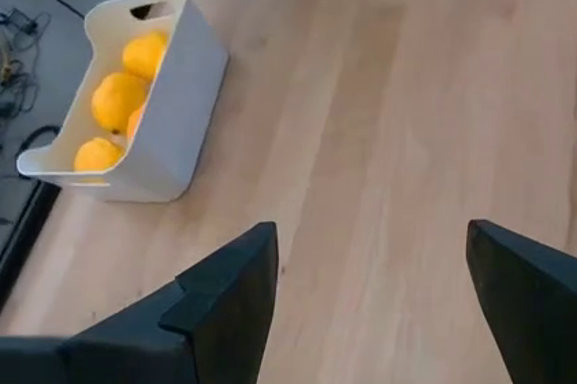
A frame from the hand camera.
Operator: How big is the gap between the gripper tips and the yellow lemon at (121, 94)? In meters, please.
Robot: The straight-line distance between the gripper tips and the yellow lemon at (121, 94) is 0.408 m.
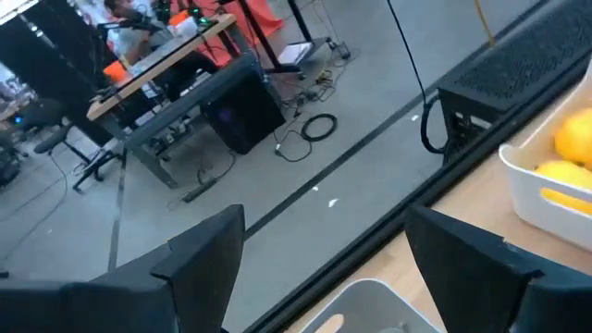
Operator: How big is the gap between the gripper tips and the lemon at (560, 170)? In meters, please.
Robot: The straight-line distance between the gripper tips and the lemon at (560, 170) is 0.265 m.
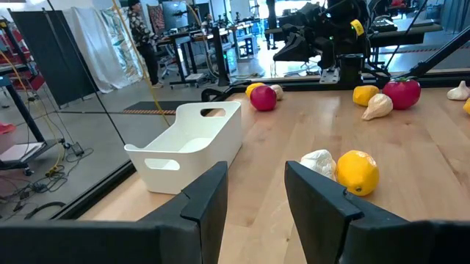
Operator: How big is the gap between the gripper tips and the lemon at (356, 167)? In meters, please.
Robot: The straight-line distance between the gripper tips and the lemon at (356, 167) is 0.233 m.
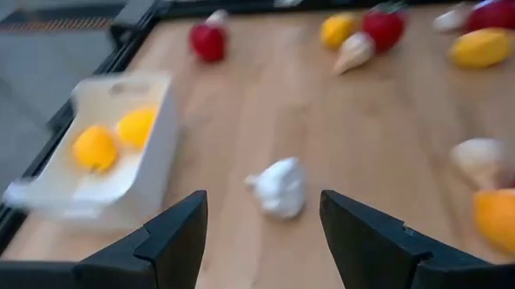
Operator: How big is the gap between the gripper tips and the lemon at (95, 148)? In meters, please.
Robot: The straight-line distance between the gripper tips and the lemon at (95, 148) is 0.314 m.
